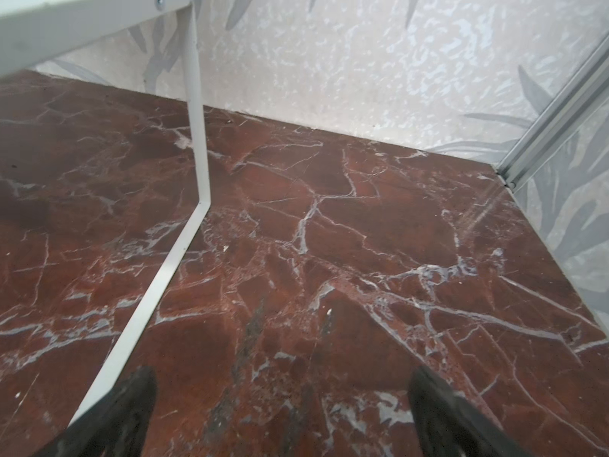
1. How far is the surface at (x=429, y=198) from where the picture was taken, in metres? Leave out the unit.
0.333
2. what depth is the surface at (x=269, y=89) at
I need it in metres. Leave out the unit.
0.402
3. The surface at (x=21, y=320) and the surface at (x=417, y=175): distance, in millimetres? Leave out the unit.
416
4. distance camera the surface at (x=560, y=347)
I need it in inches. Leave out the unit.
9.2
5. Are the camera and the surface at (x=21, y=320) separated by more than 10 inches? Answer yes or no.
no
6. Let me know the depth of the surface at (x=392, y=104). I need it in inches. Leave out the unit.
16.2
